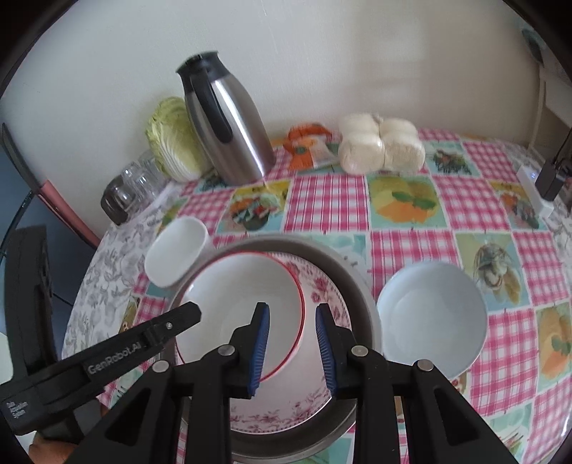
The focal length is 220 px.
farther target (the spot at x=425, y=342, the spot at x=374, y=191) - the spot at x=374, y=191
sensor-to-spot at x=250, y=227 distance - 34.4 centimetres
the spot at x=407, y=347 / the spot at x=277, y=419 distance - 13.5 centimetres
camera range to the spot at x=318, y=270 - 20.5 centimetres
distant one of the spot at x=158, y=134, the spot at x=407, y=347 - the spot at x=158, y=134
